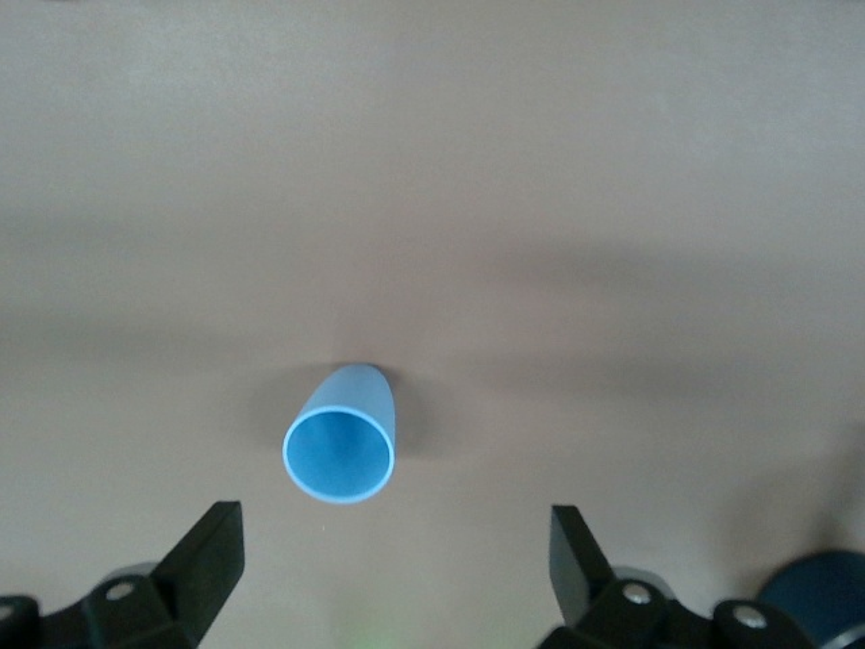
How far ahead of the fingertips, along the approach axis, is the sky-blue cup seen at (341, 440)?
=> 261 millimeters
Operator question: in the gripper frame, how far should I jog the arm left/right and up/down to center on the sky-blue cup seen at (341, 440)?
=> 64 millimeters to the left and 64 millimeters down
